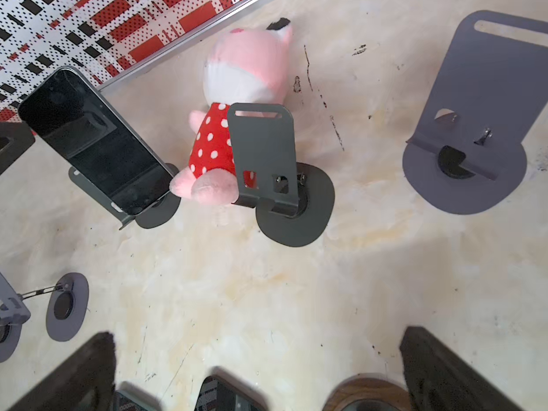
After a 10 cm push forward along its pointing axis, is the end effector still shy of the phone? yes
